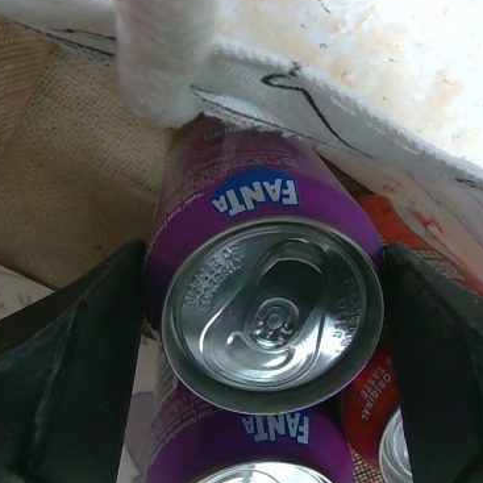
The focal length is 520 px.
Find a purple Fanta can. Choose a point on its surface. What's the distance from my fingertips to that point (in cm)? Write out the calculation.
Where the fingertips would meet: at (266, 257), depth ≈ 14.9 cm
Purple Fanta can: at (213, 457), depth ≈ 13.9 cm
Forward = object depth - fingertip depth = 13.9 - 14.9 = -1.0 cm
Right of the fingertips ≈ -1.4 cm
Down from the fingertips ≈ 5.3 cm
Total distance = √(forward² + right² + down²) = √((-1.0)² + (-1.4)² + 5.3²) = 5.6 cm
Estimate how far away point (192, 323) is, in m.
0.121
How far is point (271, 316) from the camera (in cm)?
12.2
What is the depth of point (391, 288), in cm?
12.8
